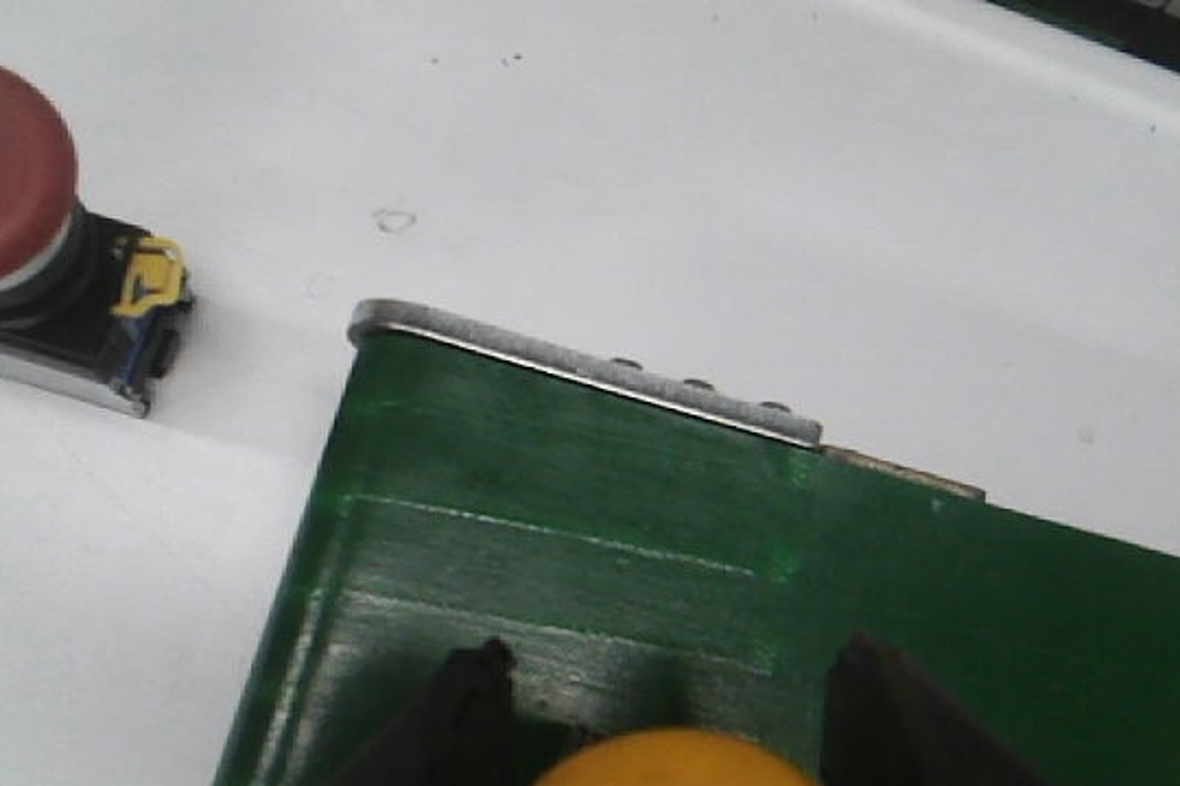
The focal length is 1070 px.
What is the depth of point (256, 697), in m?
0.163
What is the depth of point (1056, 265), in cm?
28.9
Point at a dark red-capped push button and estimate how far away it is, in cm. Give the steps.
Location: (22, 173)
Endpoints: (21, 79), (21, 271)
Size in the image = 271 - 79 = 192 px
True size ≈ 3.0 cm
Distance from the camera = focal length × true size / size in the image = 1070 × 3.0 / 192 = 16.7 cm
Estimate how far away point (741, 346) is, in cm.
26.5
